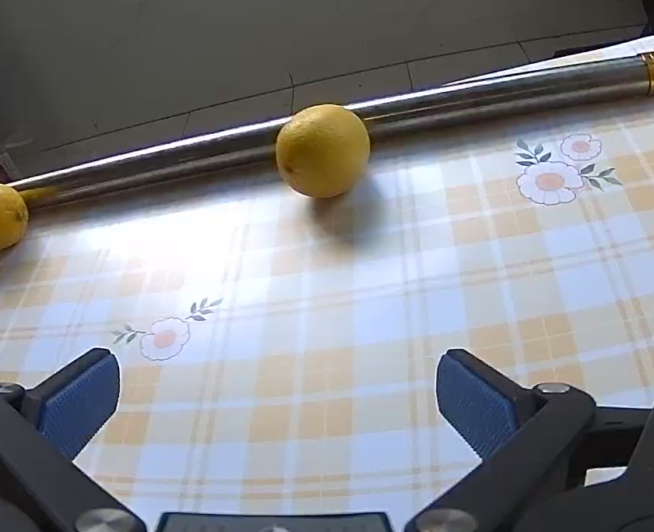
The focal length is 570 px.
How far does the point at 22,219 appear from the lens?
1.344 feet

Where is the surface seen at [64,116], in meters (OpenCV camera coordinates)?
(-0.754, -0.424, 1.515)

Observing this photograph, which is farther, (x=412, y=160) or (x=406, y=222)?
(x=412, y=160)

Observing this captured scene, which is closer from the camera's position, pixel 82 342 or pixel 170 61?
pixel 82 342

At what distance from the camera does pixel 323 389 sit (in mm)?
272

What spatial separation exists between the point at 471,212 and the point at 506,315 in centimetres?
7.5

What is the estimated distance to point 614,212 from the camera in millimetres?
293

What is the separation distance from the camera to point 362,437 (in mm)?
250

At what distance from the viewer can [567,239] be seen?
0.291m

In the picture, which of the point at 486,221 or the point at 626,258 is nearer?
the point at 626,258

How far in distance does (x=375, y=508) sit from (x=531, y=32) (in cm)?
137.2

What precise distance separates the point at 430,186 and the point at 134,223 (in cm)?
20.8

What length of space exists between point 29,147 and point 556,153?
1.605m

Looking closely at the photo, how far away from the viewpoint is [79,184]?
0.430 meters

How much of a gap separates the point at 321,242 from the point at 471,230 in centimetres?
8.7

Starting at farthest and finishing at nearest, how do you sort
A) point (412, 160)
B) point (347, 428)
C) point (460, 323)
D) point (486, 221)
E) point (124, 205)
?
point (124, 205), point (412, 160), point (486, 221), point (460, 323), point (347, 428)

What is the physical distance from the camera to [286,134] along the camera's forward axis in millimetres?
340

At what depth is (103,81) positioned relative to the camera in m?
1.443

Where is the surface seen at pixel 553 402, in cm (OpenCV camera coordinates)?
(3.7, 2.3, 8.8)

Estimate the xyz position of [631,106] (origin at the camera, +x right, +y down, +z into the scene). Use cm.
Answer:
(20.9, -10.3, 34.7)

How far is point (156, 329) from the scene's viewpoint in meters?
0.326

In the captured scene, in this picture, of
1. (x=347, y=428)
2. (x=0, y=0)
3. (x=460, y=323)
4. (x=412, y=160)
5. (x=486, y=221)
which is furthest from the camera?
(x=0, y=0)

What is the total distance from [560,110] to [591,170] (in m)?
0.065
